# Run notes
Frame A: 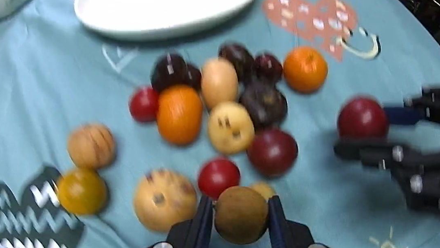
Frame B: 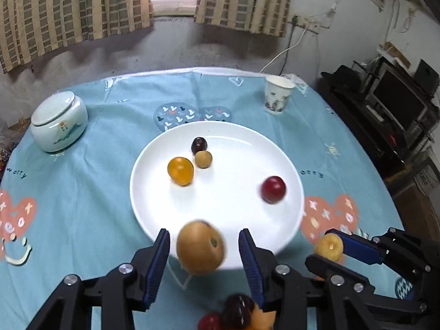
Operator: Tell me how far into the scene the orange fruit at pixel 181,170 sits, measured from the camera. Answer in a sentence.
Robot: It's about 26.5 centimetres away.
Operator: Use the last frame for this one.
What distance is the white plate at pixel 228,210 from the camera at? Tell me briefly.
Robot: Estimated at 27.0 centimetres.
